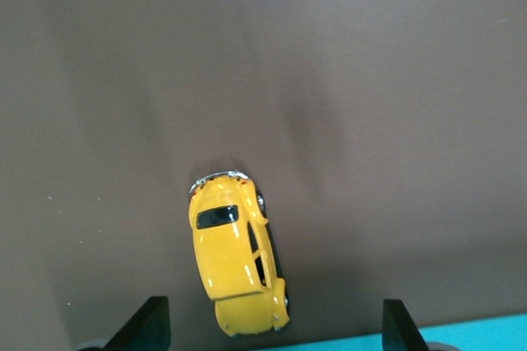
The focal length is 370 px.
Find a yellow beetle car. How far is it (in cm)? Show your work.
Position in the image: (235, 252)
Opposite edges: (214, 174), (257, 333)
Apparent size = √((257 - 214)² + (333 - 174)²) = 165 px
Actual size ≈ 10.1 cm
Distance = focal length × actual size / apparent size = 370 × 10.1 / 165 = 22.6 cm
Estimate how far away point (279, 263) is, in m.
0.24
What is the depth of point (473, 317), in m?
0.24
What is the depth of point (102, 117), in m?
0.24
